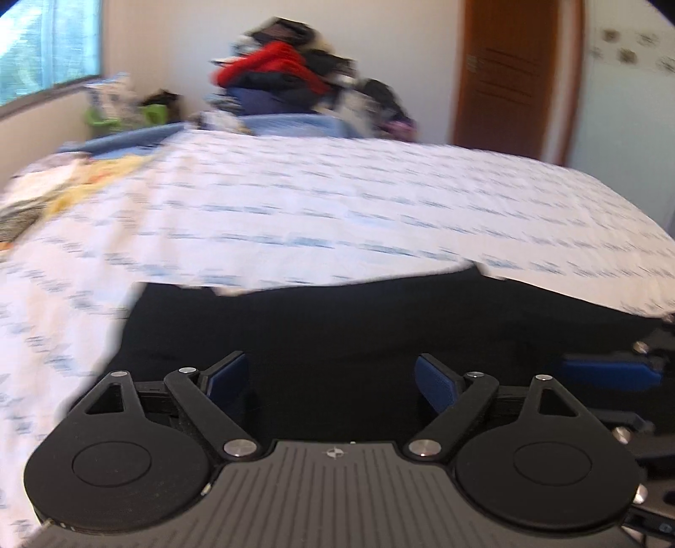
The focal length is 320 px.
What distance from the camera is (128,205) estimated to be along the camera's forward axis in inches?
14.01

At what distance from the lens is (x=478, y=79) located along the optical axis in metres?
1.792

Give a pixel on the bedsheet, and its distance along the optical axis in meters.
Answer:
[337,202], 0.388 meters

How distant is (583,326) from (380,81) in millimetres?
2328

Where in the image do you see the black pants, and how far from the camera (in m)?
[358, 320], 0.224 m

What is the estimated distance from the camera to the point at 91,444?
0.048m

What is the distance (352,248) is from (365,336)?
118mm

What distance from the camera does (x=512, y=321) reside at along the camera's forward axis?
0.714 ft

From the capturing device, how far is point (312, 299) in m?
0.241

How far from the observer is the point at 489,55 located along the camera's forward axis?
1.660 meters

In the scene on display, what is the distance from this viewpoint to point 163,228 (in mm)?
331

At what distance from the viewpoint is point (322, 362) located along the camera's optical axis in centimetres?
19.4

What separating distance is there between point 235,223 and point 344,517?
13.39 inches

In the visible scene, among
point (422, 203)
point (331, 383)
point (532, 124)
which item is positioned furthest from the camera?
point (532, 124)

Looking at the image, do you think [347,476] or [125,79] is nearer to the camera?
[347,476]

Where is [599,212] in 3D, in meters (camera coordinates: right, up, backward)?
(0.512, 0.136, -0.434)

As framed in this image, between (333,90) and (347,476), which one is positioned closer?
(347,476)

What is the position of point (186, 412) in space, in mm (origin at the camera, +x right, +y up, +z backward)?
(-40, -35, -72)

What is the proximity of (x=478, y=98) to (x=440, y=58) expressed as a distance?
412 millimetres
